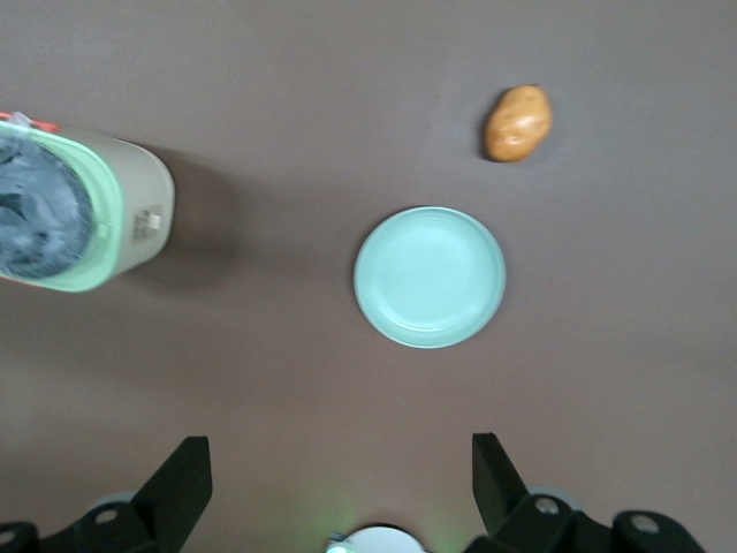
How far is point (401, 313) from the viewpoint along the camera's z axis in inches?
24.74

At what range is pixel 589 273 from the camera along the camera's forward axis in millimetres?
613

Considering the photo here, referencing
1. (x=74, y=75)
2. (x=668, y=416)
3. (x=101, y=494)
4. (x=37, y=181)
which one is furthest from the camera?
(x=101, y=494)

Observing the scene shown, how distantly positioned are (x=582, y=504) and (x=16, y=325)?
924 mm

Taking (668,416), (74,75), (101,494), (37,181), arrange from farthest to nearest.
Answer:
(101,494)
(668,416)
(74,75)
(37,181)

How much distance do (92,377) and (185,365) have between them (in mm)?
152

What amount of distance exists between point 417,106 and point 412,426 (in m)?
0.466

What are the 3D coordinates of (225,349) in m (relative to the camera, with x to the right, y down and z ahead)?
(-0.222, 0.108, 0.662)

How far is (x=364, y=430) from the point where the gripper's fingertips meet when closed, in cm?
56.6

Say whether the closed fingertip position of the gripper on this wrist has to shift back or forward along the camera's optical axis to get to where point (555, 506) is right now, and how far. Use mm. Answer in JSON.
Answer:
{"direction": "back", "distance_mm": 62}

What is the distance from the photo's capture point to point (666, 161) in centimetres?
57.1

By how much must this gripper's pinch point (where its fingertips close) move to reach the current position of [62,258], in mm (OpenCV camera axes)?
(-300, -72, 284)

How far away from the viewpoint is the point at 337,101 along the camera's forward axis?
565 millimetres

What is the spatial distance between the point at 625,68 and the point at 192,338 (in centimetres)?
68.8

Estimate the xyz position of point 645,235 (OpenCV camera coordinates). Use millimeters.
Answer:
(368, -56, 597)

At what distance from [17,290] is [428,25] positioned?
682mm

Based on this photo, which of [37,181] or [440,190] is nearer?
[37,181]

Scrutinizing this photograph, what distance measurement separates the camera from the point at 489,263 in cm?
59.9

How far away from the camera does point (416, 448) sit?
696mm

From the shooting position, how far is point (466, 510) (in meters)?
0.724

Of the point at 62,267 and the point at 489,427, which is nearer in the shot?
the point at 62,267

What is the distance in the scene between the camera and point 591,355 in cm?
64.5

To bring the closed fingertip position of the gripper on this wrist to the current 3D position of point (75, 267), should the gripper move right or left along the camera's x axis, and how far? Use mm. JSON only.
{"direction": "left", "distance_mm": 294}

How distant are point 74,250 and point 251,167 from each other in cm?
23.7

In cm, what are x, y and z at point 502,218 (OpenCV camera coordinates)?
(17.4, -7.9, 59.7)

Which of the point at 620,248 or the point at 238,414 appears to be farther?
the point at 238,414

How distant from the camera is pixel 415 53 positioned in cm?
54.7
